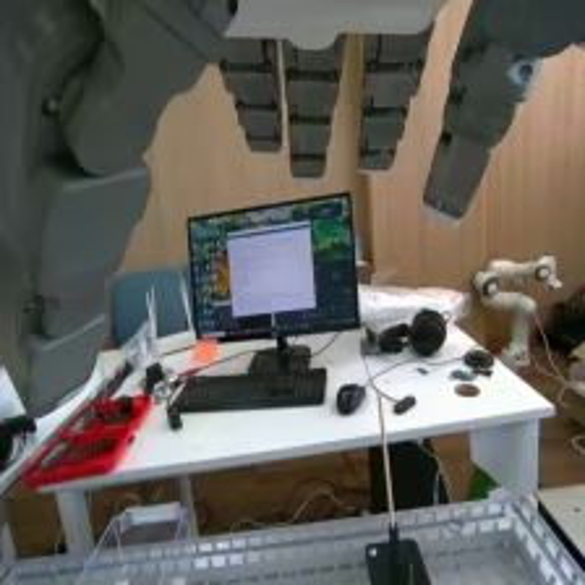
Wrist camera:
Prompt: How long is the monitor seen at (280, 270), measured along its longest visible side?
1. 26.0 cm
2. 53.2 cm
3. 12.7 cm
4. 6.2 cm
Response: 2

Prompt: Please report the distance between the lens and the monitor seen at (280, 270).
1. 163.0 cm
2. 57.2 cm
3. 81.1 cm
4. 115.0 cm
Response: 4

